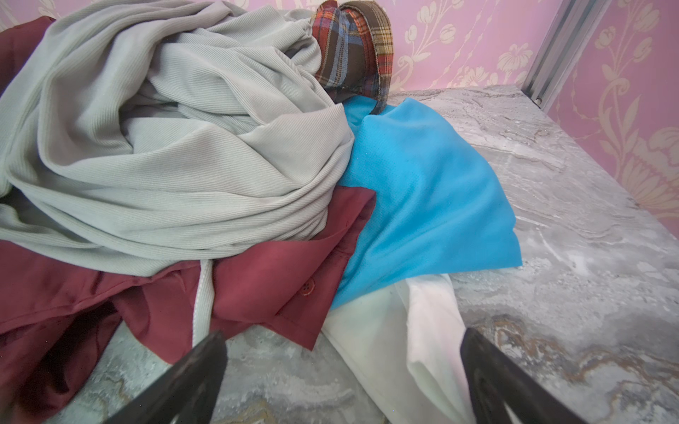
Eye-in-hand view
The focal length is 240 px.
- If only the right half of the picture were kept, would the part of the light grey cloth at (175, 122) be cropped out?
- Yes
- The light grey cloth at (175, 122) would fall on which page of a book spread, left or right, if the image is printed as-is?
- Left
